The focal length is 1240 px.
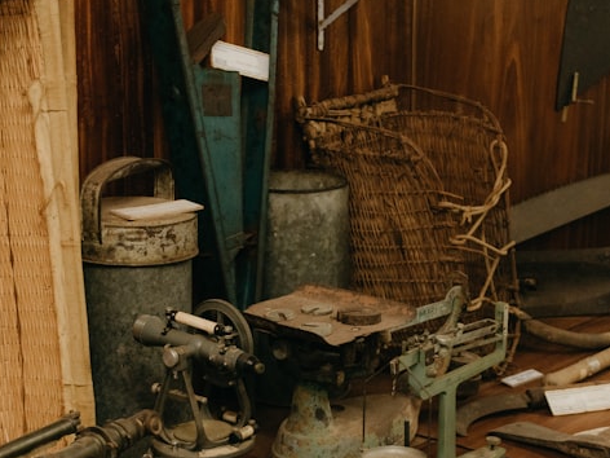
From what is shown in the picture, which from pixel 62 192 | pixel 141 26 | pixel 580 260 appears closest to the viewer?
pixel 62 192

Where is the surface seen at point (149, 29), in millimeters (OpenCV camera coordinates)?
(-298, -383, 2416)

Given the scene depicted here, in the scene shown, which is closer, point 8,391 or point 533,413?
point 8,391

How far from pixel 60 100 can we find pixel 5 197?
19 cm

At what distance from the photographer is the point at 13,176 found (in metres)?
2.06

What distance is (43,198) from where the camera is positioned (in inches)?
80.1

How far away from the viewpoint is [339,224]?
105 inches

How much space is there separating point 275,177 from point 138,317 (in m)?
0.63

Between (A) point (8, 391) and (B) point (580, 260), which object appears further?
(B) point (580, 260)

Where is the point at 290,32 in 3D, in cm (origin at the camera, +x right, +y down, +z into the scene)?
(-3, -44, 281)

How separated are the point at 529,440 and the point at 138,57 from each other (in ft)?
3.54

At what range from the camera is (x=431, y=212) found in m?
2.75

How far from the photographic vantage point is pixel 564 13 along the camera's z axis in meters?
3.70

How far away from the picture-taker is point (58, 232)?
2026 millimetres

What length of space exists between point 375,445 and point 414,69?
4.11 feet

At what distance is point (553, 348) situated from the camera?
10.1 ft

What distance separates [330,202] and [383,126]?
1.21ft

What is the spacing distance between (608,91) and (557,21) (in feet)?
1.26

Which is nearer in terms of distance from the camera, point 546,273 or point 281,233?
point 281,233

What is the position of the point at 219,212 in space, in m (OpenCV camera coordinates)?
(-0.17, -0.03, 2.47)

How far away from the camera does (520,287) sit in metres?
3.33

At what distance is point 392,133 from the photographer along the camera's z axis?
9.04 feet

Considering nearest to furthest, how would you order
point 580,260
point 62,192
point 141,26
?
1. point 62,192
2. point 141,26
3. point 580,260
